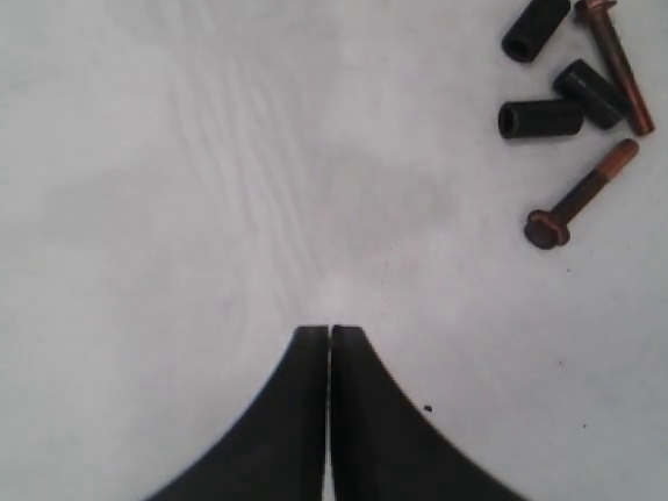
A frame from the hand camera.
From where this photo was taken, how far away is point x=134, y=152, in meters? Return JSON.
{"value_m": 0.244}
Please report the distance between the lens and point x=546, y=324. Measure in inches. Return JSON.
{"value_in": 10.7}
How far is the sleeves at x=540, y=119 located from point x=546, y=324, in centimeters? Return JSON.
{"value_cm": 9.5}
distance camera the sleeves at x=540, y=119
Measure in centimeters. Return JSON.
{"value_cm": 25.7}
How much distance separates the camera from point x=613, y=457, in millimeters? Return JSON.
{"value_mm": 273}
